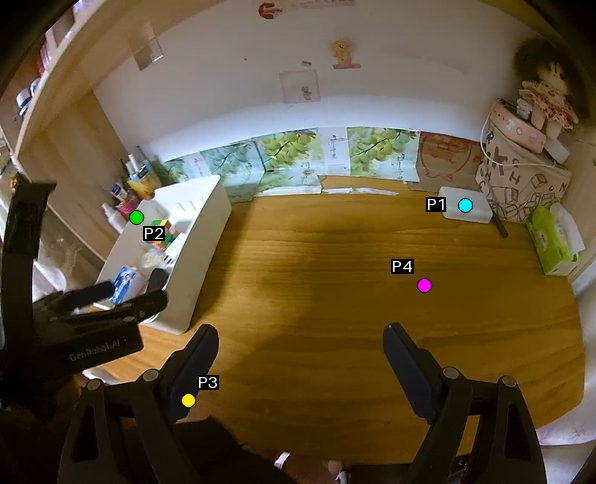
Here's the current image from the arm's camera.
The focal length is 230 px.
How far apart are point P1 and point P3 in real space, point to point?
About 46.8 centimetres
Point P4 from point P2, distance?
About 61.2 centimetres
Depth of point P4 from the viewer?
About 30.8 centimetres
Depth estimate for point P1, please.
About 33.9 centimetres
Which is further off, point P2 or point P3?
Point P2
